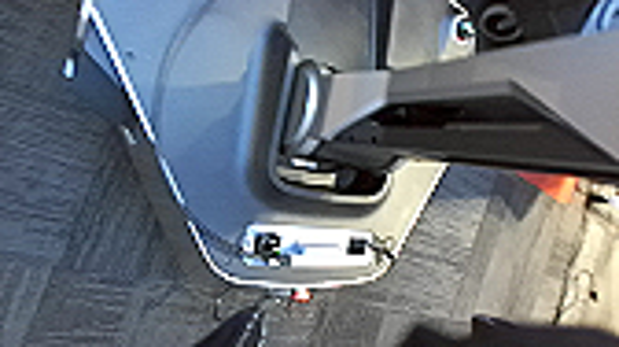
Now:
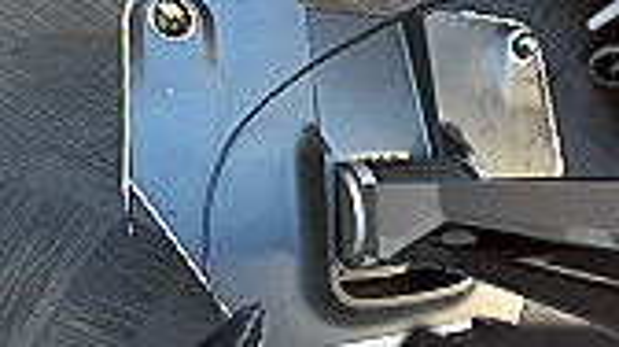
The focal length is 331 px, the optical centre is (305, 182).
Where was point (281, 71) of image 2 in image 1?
out of view
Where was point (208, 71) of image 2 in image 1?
out of view
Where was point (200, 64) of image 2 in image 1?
out of view
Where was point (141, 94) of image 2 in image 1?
out of view
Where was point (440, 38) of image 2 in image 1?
out of view
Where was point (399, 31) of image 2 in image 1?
out of view
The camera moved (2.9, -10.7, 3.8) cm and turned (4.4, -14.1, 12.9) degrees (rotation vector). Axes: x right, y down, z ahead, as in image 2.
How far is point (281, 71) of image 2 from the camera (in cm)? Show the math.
In image 1: out of view, so can't triangulate
Estimated depth: about 43.0 cm
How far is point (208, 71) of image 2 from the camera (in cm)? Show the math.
In image 1: out of view, so can't triangulate
Estimated depth: about 40.2 cm
